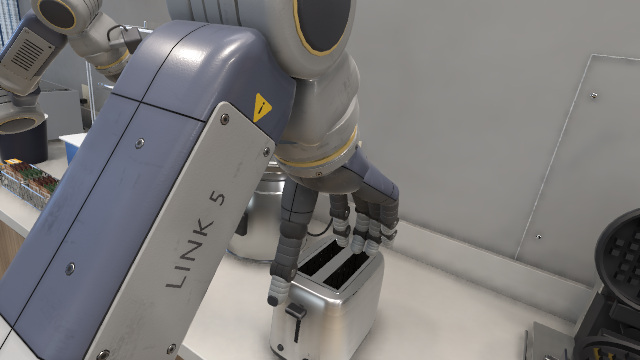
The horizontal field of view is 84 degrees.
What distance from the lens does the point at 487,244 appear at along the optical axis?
3.188ft

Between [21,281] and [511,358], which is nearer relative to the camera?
[21,281]

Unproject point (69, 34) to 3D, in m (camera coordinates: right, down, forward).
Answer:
(-0.346, -0.201, 0.495)

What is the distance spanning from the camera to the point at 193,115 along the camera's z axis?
4.81 inches

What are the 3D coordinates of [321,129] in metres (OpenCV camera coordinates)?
(0.001, -0.026, 0.187)

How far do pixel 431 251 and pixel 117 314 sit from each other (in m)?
1.016

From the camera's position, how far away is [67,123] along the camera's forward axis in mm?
1641

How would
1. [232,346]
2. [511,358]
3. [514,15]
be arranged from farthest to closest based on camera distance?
[514,15]
[511,358]
[232,346]

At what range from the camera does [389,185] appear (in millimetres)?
276

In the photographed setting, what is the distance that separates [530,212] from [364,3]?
27.64 inches

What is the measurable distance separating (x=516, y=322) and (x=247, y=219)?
70.3cm

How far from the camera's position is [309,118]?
0.180m

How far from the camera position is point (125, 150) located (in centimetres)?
12.5

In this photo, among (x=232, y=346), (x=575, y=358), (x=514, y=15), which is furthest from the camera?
(x=514, y=15)

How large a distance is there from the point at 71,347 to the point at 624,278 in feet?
2.752

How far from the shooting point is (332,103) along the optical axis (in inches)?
7.39

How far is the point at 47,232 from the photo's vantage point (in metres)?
0.127

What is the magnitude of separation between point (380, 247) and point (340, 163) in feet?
3.079

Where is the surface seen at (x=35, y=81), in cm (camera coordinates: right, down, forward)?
(-45.3, -15.7, 57.0)

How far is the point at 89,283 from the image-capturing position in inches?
4.39

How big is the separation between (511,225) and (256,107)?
3.131 ft

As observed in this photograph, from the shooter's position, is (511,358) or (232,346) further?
(511,358)

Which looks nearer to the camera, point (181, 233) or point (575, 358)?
point (181, 233)
